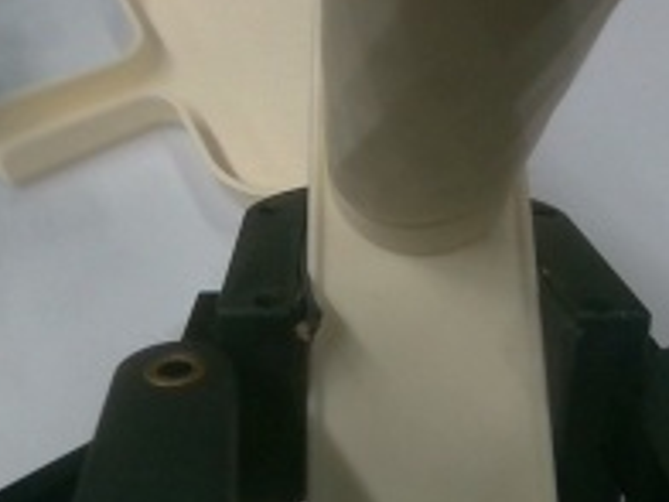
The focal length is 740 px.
<question>Checking: how far is the spot at column 203, row 162 from my camera right now?</question>
<answer>28.9 cm</answer>
<question>the depth at the dustpan located at column 186, row 63?</question>
<answer>31.6 cm</answer>
<question>Work out how far the brush handle located at column 438, row 63 is from the camera's viewpoint.</question>
<answer>5.7 cm</answer>
